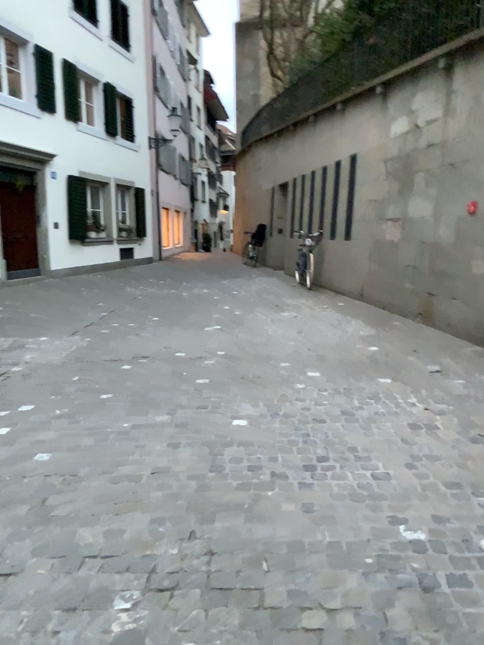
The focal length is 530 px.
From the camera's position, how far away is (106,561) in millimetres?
2066

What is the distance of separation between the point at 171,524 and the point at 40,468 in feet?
3.29

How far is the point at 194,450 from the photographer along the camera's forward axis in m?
3.04

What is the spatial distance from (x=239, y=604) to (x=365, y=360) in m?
3.13

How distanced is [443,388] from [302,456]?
1.51 meters

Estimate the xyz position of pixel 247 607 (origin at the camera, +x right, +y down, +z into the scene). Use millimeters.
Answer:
(21, 988, 1794)

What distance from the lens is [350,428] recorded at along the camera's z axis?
3268mm

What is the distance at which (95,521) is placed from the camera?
235 cm

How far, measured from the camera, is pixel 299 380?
4227mm

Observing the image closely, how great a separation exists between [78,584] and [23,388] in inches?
106

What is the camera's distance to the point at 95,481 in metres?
2.72

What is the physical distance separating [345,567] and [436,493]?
0.72 m

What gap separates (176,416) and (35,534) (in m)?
1.41

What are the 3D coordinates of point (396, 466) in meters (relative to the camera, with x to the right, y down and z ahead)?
(0.80, 0.78, 2.75)

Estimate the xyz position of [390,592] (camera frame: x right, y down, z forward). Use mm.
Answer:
(519, 959, 1838)

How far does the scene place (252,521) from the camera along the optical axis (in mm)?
2297

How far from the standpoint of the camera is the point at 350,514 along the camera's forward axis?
7.62 feet

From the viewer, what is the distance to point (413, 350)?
4.90 meters
